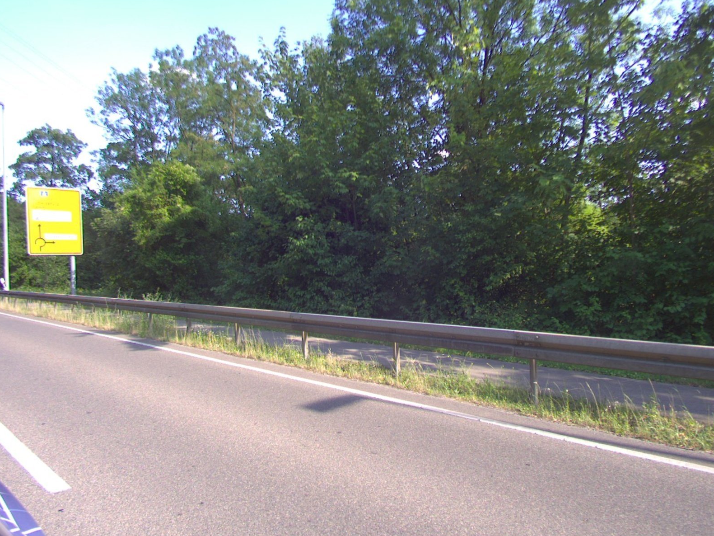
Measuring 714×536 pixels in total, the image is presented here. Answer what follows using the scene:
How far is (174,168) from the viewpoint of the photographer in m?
17.8

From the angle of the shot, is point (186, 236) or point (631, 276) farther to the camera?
point (186, 236)

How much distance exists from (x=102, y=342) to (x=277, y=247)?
18.2 feet

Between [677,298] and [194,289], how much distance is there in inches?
660

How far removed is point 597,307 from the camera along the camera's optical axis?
7779 millimetres

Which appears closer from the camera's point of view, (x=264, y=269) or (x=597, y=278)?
(x=597, y=278)

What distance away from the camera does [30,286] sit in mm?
37377

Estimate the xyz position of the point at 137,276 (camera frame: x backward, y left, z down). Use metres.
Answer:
(-20.28, 9.93, 0.36)

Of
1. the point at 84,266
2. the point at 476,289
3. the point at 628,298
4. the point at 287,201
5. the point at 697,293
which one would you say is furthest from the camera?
the point at 84,266

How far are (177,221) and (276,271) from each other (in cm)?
589

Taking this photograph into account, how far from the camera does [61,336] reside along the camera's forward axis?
1102cm

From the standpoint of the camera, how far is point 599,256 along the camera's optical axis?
8695 mm

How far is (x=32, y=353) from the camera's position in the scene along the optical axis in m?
8.49

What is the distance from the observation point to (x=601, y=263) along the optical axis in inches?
327

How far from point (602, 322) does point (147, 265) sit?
16.9m

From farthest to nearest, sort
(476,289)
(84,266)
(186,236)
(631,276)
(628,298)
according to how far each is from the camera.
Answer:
1. (84,266)
2. (186,236)
3. (476,289)
4. (628,298)
5. (631,276)

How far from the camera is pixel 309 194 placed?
1252 centimetres

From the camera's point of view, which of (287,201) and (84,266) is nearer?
(287,201)

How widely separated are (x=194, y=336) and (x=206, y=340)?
91cm

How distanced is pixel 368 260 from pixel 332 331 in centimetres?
547

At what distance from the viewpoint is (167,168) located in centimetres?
1780

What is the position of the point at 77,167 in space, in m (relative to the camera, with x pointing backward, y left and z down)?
(-45.05, 28.19, -9.79)

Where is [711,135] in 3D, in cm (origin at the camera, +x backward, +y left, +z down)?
(-869, -677, -246)
